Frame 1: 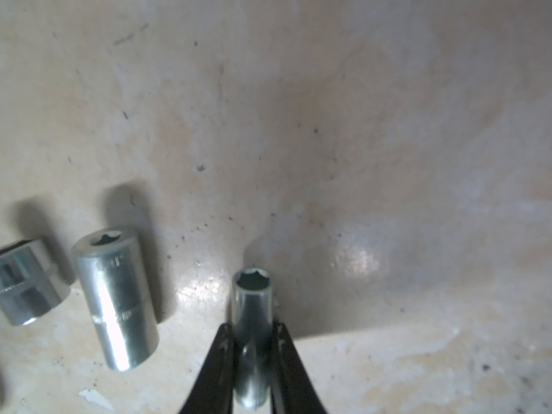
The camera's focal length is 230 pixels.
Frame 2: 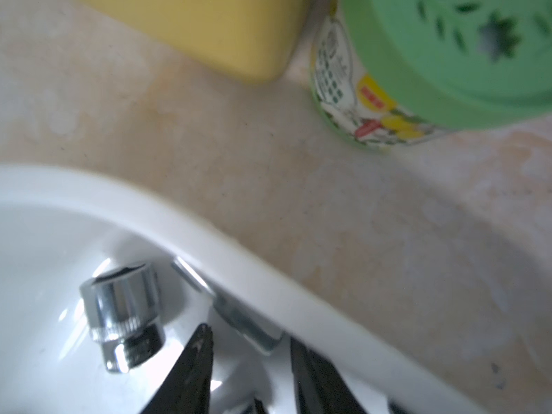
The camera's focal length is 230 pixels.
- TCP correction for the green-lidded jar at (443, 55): 0.042 meters to the right, 0.092 meters up
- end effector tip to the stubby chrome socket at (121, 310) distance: 0.048 meters
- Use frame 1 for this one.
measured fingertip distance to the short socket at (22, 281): 0.084 meters
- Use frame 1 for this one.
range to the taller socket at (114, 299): 0.077 meters
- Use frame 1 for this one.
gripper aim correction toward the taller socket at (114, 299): 0.044 meters to the left, 0.027 meters up
